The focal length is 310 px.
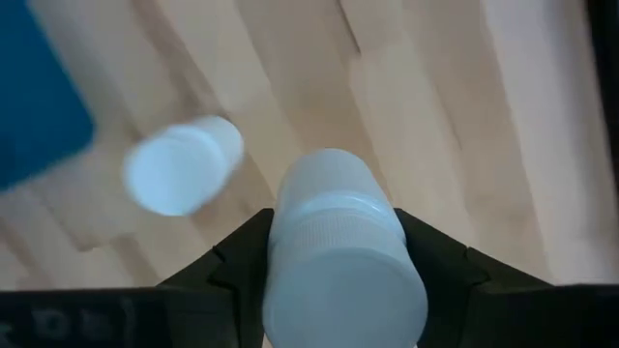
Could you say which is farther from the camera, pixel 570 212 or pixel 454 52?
pixel 570 212

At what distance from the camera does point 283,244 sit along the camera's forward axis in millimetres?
76

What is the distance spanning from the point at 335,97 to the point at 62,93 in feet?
0.56

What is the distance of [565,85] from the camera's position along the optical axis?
7.68 inches

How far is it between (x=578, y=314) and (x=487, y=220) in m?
0.20

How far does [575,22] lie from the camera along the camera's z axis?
18.5 centimetres

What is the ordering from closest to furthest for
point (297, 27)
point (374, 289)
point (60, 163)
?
point (374, 289) → point (297, 27) → point (60, 163)

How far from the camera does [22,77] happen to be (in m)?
0.19

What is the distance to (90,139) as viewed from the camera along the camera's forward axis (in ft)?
0.67

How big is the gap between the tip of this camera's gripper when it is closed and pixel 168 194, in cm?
7.7

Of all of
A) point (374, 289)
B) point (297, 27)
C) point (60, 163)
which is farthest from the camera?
point (60, 163)

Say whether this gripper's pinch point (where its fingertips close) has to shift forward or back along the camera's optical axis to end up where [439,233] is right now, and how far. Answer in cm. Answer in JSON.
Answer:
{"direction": "back", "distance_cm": 2.4}

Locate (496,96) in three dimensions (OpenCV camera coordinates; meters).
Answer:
(0.119, -0.048, 0.196)

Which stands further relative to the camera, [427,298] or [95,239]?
[95,239]

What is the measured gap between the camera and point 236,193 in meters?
0.21

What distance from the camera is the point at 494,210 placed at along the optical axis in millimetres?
218

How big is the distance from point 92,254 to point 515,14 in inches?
12.63

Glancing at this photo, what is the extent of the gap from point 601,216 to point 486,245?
0.08m

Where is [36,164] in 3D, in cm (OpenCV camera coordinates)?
(-18.1, -0.5, 20.8)

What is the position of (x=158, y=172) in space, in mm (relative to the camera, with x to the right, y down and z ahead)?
(-64, 0, 135)

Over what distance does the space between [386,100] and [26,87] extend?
22.5 centimetres

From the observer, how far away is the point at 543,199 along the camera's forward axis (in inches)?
8.49

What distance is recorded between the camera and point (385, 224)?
0.08 m

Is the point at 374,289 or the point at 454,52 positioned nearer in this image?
the point at 374,289

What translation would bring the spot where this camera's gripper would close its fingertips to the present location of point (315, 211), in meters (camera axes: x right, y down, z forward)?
(-0.008, -0.008, -0.028)

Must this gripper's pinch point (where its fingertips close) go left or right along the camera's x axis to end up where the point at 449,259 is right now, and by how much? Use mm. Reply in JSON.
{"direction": "right", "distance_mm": 21}
